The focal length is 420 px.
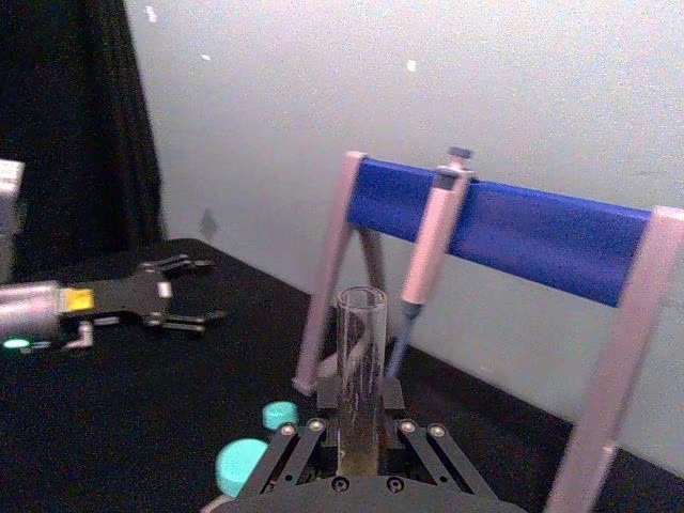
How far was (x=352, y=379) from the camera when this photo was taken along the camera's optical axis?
0.457ft

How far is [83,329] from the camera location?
15.30 inches

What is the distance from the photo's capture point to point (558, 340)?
458 mm

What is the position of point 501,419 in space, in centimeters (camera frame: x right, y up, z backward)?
(18.1, -18.1, -46.6)

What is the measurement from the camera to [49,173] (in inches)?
34.07

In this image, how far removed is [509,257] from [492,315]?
0.186 m

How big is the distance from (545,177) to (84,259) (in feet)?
3.188

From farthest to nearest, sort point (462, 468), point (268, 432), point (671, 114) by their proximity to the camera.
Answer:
point (268, 432)
point (671, 114)
point (462, 468)

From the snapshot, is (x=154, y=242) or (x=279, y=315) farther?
(x=154, y=242)

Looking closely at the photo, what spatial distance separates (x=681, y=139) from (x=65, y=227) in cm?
105.3

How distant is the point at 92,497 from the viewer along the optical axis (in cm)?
36.1

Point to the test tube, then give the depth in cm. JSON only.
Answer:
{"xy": [360, 358], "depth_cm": 13.7}

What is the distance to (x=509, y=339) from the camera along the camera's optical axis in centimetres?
49.7

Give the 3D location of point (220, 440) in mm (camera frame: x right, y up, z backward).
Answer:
(-120, -186, -424)

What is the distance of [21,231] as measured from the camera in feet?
2.798

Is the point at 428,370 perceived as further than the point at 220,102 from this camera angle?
No

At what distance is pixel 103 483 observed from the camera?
0.374 metres

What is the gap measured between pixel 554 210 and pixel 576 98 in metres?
0.142
